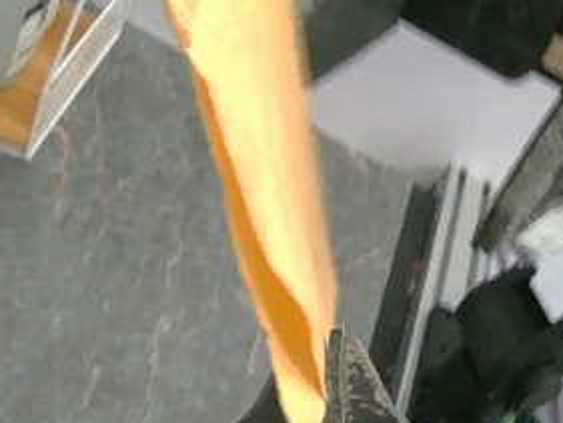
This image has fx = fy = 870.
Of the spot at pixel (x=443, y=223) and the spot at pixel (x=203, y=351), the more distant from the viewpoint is the spot at pixel (x=443, y=223).
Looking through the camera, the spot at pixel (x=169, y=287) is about 0.653m away.
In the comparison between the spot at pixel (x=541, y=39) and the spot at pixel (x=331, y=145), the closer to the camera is the spot at pixel (x=541, y=39).
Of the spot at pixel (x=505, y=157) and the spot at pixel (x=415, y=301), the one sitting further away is the spot at pixel (x=505, y=157).
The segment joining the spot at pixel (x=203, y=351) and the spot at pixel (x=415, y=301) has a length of 0.219m.
